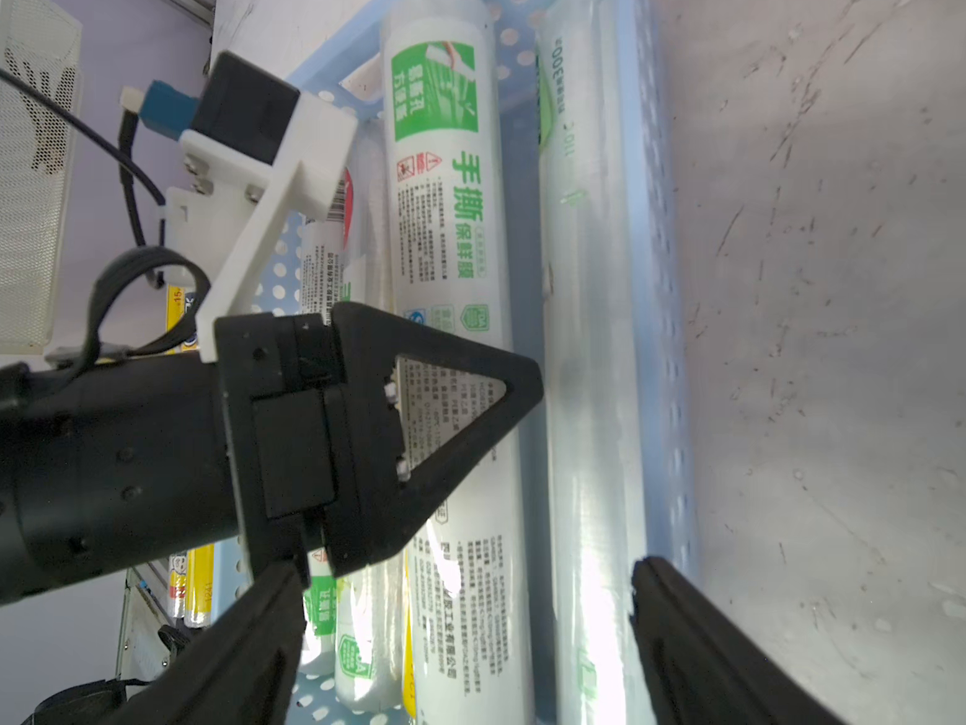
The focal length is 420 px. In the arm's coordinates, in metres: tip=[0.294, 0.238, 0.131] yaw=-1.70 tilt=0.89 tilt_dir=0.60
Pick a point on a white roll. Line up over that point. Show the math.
White roll: pixel (468, 583)
Spot straight below the gripper: (593, 523)
Error right in the image ≈ -0.042 m
Error up in the image ≈ -0.023 m
Image right, in the arm's axes = (cos(yaw), sin(yaw)) = (cos(-1.70), sin(-1.70)) = (-0.129, -0.992)
Image up, in the arm's axes = (-sin(yaw), cos(yaw)) = (0.992, -0.129)
Move = error right * image right + error up * image up = -0.042 * (-0.129, -0.992) + (-0.023) * (0.992, -0.129) = (-0.017, 0.045) m
New position = tip + move = (0.294, 0.238) + (-0.017, 0.045) = (0.277, 0.283) m
Length of the move = sqrt((-0.017)^2 + 0.045^2) = 0.048 m
Lined up to begin with (within 0.02 m)? 0.048 >= 0.02, so no
